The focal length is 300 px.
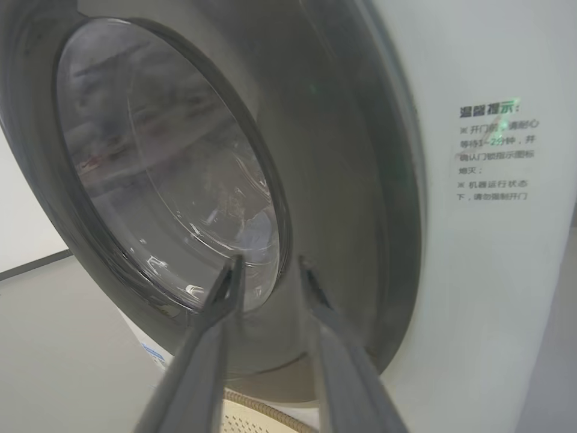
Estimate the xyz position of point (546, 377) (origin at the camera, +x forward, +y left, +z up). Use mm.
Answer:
(481, -405, -254)

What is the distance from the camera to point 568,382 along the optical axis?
471mm

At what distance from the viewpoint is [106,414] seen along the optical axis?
56.9 centimetres

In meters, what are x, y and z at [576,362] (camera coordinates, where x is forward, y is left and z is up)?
(0.495, -0.466, -0.236)

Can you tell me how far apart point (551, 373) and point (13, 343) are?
1334 millimetres

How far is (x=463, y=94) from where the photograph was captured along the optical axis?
11.6cm

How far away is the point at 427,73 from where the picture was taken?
120 millimetres

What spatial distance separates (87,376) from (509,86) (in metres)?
0.916

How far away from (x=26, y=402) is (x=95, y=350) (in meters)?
0.178

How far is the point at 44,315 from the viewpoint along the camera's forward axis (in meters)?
0.916

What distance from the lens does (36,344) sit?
2.599 ft

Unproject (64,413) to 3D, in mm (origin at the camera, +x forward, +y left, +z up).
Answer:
(584, 495, -438)

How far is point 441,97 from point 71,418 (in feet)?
2.774

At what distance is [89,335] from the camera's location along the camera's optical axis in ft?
2.594

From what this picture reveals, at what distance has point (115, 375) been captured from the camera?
656 mm

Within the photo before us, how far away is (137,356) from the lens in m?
0.692
